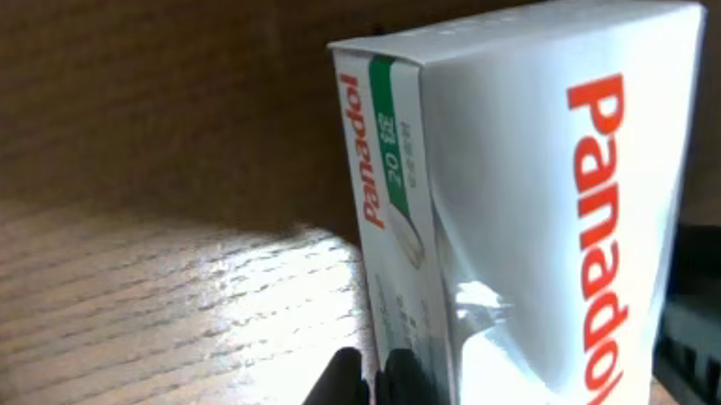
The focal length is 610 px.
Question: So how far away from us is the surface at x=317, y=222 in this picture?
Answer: 11.5 cm.

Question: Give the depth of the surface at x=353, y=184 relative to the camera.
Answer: 10.3 cm.

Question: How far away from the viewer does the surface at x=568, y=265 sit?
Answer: 7.7 cm.

